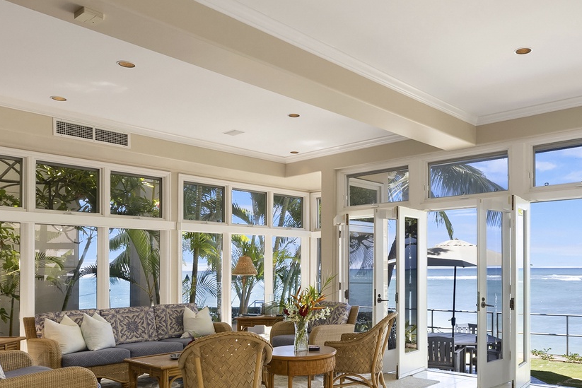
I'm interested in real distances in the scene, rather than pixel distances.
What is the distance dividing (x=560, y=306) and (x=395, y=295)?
917 cm

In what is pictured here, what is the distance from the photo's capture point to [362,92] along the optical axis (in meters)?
5.06

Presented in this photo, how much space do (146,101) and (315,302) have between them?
2.77 metres

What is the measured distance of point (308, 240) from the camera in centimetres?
998

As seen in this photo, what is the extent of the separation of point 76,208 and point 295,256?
3621mm

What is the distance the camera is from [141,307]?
745 cm

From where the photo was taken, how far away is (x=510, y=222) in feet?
19.0

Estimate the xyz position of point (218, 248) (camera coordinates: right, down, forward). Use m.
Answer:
(-1.06, 0.87, 8.95)

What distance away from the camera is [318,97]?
16.1 feet

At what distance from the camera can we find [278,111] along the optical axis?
6.58 m

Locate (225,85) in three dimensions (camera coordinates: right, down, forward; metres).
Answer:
(-0.58, -1.02, 5.80)

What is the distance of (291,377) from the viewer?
4.63m

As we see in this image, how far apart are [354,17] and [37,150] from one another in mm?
4794

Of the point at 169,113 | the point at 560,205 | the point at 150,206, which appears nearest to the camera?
the point at 169,113

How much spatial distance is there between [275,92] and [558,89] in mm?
2805

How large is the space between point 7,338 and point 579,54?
6.46m

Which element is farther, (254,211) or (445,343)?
(254,211)

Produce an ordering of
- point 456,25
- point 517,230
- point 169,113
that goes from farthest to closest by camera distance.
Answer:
point 169,113, point 517,230, point 456,25

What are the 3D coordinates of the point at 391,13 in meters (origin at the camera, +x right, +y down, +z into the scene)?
(0.72, -1.26, 4.05)

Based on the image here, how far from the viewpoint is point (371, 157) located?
7700 mm

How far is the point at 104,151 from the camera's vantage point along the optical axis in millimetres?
7641

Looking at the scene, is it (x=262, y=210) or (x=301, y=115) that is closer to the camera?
(x=301, y=115)
